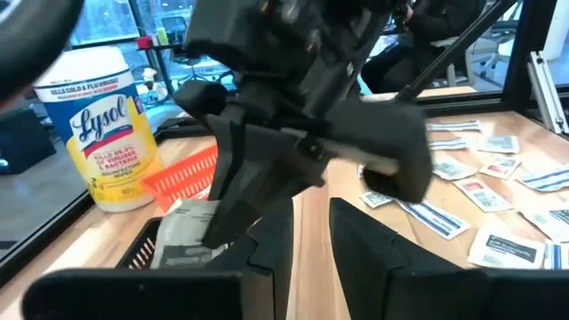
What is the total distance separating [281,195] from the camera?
16.9cm

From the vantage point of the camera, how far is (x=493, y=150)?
432mm

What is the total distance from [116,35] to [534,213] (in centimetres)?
469.9

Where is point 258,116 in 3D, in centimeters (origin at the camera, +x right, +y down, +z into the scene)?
(-1.6, -2.6, 16.6)

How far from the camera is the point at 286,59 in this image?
141 mm

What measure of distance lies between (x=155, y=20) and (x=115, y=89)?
13.568ft

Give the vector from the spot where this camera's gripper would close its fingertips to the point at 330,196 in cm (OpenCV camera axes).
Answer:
(4.9, 2.6, 27.8)

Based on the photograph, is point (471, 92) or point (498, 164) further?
point (471, 92)

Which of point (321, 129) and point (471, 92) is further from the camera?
point (471, 92)

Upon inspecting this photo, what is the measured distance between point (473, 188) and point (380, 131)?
0.326m

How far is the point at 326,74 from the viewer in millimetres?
159

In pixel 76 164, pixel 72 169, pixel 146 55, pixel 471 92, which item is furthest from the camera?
pixel 146 55

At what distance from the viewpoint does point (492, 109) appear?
558 millimetres

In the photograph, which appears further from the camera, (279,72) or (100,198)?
(100,198)

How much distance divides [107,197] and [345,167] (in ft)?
1.143

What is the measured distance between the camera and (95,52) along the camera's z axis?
0.352m

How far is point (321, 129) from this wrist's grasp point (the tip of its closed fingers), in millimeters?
46

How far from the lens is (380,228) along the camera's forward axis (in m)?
0.078

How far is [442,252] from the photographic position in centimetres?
28.2

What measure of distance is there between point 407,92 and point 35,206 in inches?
107.47

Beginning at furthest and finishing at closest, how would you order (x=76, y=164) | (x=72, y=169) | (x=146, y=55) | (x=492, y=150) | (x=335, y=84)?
(x=146, y=55)
(x=72, y=169)
(x=492, y=150)
(x=76, y=164)
(x=335, y=84)

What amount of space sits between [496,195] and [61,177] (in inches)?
125.06

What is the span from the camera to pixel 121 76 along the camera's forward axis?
36.1 centimetres

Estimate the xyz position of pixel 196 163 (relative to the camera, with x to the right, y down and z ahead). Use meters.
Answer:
(-0.132, 0.000, 0.423)

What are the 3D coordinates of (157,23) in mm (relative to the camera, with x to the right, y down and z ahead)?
(-1697, -1839, 3769)

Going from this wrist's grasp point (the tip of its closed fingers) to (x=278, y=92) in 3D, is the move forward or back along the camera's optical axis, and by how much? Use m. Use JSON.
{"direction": "forward", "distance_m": 0.046}

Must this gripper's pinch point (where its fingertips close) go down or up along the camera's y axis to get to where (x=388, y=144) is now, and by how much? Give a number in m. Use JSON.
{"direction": "up", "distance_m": 0.026}
